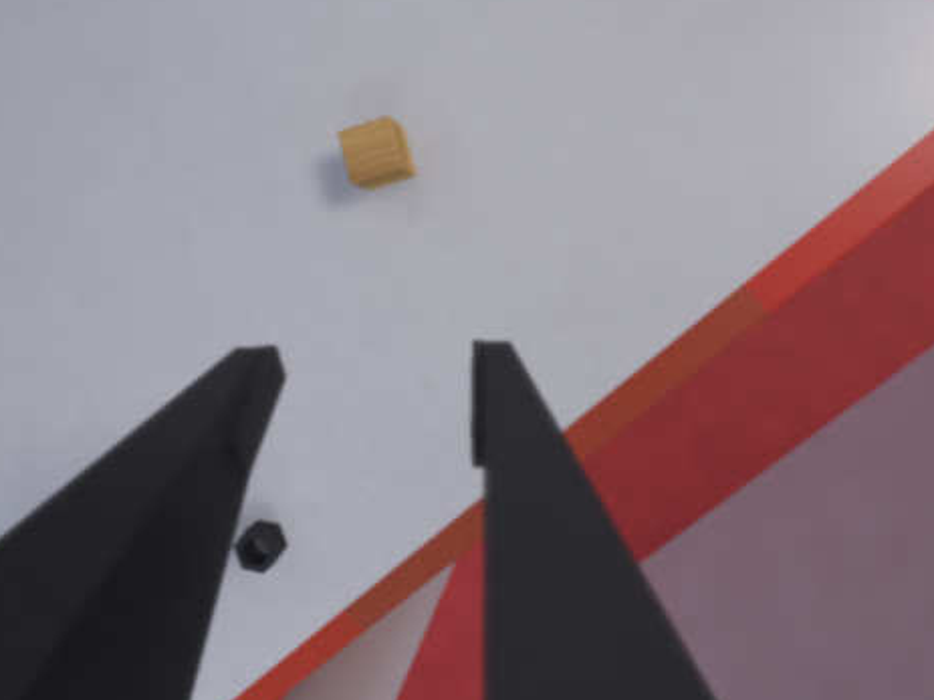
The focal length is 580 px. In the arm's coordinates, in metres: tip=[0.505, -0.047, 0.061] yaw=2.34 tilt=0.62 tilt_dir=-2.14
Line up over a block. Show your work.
Block: pixel (376, 154)
Spot straight below the gripper: (505, 299)
Offset right in the picture ≈ -0.050 m
Offset up in the picture ≈ 0.062 m
Picture right, in the arm's axes = (cos(yaw), sin(yaw)) = (cos(2.34), sin(2.34)) = (-0.696, 0.718)
Picture up, in the arm's axes = (-sin(yaw), cos(yaw)) = (-0.718, -0.696)
Move = offset right × picture right + offset up × picture up = -0.050 × (-0.696, 0.718) + 0.062 × (-0.718, -0.696) = (-0.010, -0.079) m
New position = tip + move = (0.505, -0.047) + (-0.010, -0.079) = (0.495, -0.126) m
Length of the move = √((-0.010)² + (-0.079)²) = 0.080 m
Lined up before moving (within 0.02 m)? 0.080 ≥ 0.02, so no
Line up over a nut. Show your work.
Nut: pixel (253, 553)
Spot straight below the gripper: (505, 299)
Offset right in the picture ≈ -0.122 m
Offset up in the picture ≈ -0.119 m
Picture right, in the arm's axes = (cos(yaw), sin(yaw)) = (cos(2.34), sin(2.34)) = (-0.696, 0.718)
Picture up, in the arm's axes = (-sin(yaw), cos(yaw)) = (-0.718, -0.696)
Move = offset right × picture right + offset up × picture up = -0.122 × (-0.696, 0.718) + (-0.119) × (-0.718, -0.696) = (0.170, -0.005) m
New position = tip + move = (0.505, -0.047) + (0.170, -0.005) = (0.675, -0.052) m
Length of the move = √(0.170² + (-0.005)²) = 0.170 m
Lined up before moving (within 0.02 m)? 0.170 ≥ 0.02, so no
